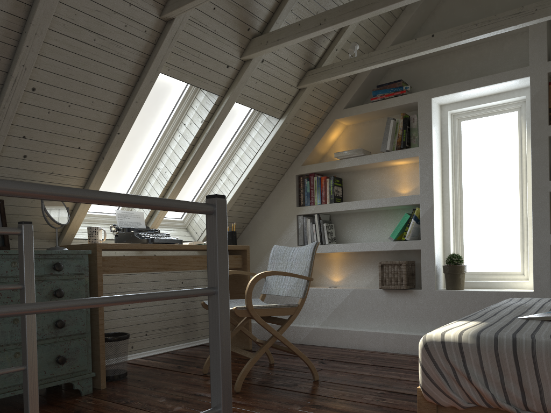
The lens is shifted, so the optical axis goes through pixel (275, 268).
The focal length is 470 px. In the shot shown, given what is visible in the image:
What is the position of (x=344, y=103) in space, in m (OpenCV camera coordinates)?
(0.53, -1.27, 3.64)

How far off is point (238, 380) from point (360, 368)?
88 centimetres

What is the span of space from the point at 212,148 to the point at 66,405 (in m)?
2.10

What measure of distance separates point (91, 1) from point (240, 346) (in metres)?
2.47

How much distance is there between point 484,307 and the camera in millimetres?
3090

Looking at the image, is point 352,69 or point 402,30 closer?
point 352,69

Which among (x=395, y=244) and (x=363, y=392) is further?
(x=395, y=244)

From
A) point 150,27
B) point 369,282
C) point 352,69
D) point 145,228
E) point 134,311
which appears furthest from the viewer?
point 369,282

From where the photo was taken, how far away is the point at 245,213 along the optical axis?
13.3 ft

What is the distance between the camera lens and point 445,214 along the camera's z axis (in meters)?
3.42

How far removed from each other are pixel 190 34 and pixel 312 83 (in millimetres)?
1008

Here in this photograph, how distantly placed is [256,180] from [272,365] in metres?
1.54

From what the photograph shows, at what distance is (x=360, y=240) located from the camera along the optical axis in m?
3.81

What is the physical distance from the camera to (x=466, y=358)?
4.47 ft

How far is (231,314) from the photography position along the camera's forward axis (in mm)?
3739

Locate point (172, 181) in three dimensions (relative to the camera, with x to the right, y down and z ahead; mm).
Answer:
(-699, -587, 3211)

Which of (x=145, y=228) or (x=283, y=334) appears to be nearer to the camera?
(x=145, y=228)

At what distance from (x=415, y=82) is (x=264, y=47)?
140cm

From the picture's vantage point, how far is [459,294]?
318cm

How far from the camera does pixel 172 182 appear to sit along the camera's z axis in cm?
322

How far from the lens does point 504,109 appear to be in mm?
3260

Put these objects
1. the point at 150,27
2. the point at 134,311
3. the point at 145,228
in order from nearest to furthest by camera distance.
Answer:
the point at 150,27 → the point at 145,228 → the point at 134,311

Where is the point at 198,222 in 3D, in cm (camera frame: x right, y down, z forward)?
(-63, -38, 391)
